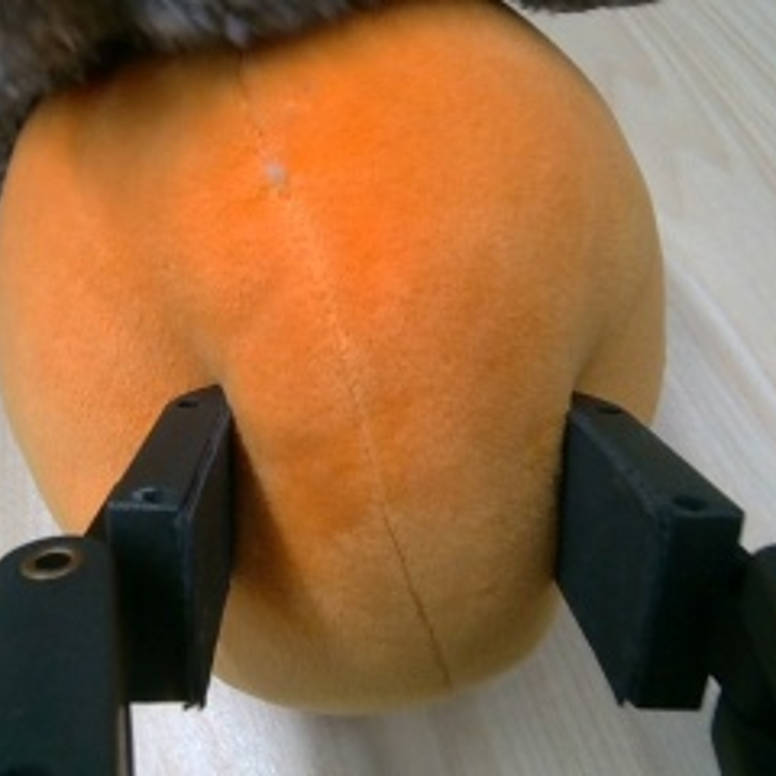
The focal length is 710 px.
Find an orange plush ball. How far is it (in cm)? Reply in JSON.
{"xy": [328, 218], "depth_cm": 8.0}
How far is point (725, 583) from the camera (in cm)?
6.9
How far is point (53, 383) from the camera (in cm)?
9.7
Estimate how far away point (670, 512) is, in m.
0.067
